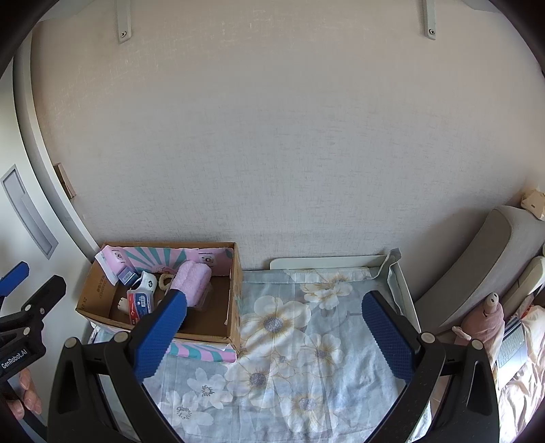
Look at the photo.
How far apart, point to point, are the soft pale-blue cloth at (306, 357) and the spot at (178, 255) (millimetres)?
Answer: approx 290mm
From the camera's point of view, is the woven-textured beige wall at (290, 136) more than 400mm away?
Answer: No.
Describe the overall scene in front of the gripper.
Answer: A flat surface with a pale-blue floral covering sits against a plain light-coloured wall. An open container with a few small items stands on the left, and a grey padded object and a pink plush-like item are on the right. Dark gripper parts with blue pads reach in from the bottom.
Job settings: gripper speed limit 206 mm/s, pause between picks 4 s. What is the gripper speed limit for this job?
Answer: 206 mm/s
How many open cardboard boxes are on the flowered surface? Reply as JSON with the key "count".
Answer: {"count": 1}
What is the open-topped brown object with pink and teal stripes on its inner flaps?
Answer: It is an open cardboard box.
